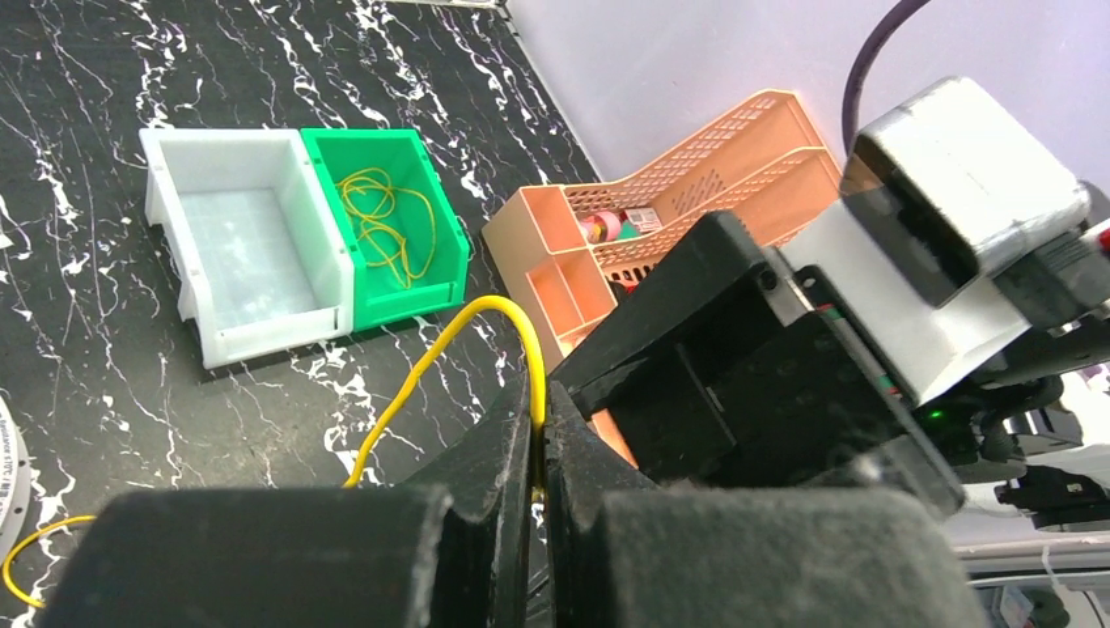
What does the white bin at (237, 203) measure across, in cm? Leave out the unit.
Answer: 12.4
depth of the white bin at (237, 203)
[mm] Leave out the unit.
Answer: 519
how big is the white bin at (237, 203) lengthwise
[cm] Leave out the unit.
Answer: 18.5
